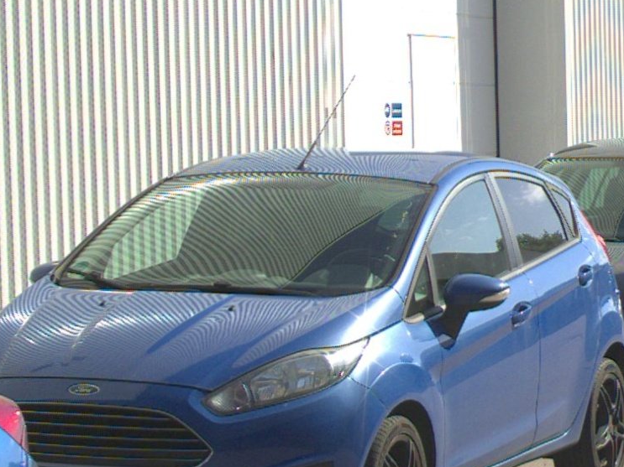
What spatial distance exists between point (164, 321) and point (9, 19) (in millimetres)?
6926

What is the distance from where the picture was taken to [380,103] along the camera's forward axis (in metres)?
23.2

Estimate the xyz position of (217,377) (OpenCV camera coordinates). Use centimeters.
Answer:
(-31, 48, 963)

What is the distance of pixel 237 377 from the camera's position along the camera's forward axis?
9.62 m

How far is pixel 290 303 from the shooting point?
33.7ft

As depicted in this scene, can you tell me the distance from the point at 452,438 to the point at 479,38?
50.2 ft

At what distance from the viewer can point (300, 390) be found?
9.63 m

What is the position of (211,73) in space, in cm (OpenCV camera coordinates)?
(-66, -105, 1903)

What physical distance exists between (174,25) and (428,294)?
8457 mm

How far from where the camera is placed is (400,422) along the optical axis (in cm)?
975

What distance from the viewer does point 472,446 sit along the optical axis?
10.4 metres

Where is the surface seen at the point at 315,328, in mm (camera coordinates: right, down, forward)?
(10, 324, 9952)

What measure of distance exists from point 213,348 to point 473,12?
15626mm

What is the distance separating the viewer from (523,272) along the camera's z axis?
11.4 meters

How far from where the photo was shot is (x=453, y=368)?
10231 mm

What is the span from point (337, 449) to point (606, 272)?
2785 mm

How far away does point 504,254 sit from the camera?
37.6 feet

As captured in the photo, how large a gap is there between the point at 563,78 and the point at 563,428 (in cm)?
1496
